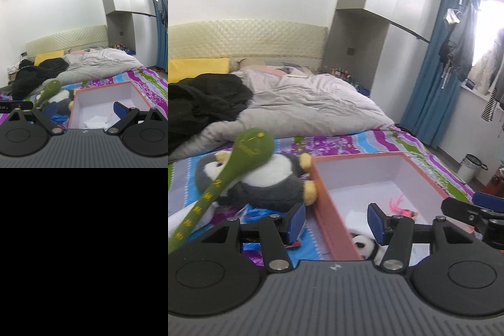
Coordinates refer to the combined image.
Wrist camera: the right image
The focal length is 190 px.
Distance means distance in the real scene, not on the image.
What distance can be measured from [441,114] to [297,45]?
179.3cm

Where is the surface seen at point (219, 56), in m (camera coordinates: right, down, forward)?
(-1.047, -0.995, 1.291)

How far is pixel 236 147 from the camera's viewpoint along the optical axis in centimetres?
40.3

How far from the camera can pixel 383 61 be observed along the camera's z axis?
1740 mm

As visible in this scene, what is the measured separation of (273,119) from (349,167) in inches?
12.80

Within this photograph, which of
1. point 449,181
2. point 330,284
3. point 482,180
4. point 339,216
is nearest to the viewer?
point 330,284

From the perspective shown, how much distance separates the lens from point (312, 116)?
0.73m

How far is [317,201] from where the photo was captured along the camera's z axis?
1.457 ft

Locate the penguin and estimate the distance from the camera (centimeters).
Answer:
(265,181), 40.9 centimeters

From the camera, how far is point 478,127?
5.771ft

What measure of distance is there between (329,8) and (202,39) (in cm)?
129.9

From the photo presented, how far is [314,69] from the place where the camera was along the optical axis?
6.082 feet

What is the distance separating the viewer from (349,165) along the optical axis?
0.54 metres

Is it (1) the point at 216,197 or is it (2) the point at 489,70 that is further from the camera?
(2) the point at 489,70

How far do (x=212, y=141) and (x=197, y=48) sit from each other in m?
1.40

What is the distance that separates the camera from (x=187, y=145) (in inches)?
19.17

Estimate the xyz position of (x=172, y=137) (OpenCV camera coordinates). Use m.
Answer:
(-0.498, -0.088, 0.425)

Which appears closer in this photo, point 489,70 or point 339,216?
point 339,216
